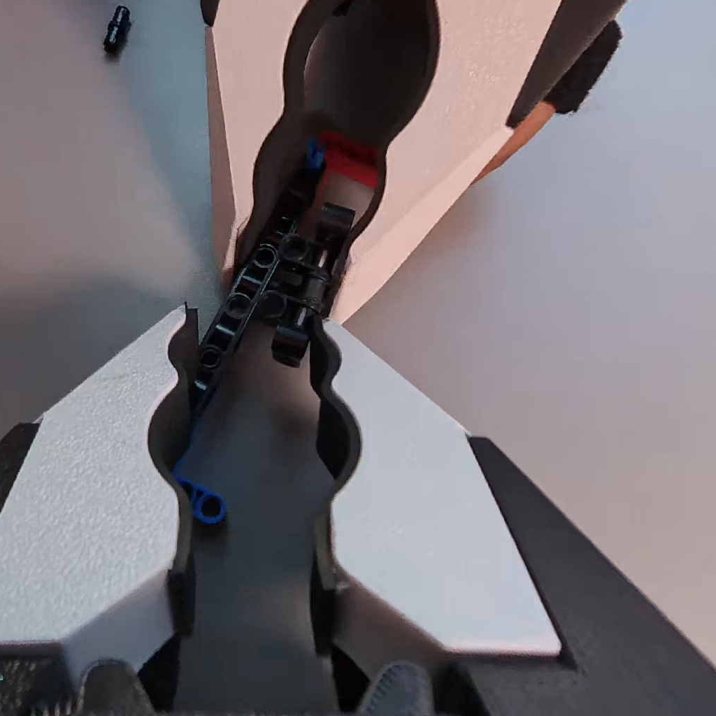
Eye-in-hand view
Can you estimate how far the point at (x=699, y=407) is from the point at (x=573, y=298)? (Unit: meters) 0.045m.
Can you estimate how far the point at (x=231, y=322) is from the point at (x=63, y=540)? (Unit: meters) 0.082m.
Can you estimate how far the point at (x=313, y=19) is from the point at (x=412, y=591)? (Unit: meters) 0.124m.
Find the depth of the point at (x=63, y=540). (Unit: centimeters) 6.8cm.
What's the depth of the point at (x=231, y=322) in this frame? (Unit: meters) 0.143m.
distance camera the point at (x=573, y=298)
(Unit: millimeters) 183mm.
